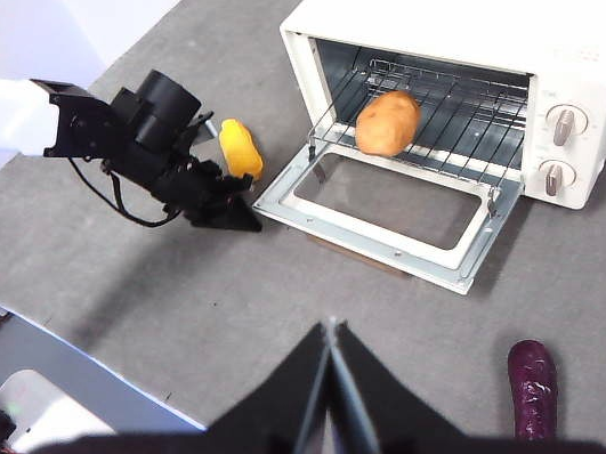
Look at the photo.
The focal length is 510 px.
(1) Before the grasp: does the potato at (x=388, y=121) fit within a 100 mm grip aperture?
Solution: Yes.
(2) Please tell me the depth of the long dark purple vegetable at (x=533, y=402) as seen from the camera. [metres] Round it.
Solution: It's 0.46 m away.
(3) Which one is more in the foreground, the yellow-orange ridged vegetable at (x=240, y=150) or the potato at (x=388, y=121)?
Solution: It's the potato.
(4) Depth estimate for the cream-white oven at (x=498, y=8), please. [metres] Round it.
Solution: 0.53 m from the camera.
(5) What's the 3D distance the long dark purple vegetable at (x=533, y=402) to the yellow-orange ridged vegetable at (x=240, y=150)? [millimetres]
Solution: About 494 mm.
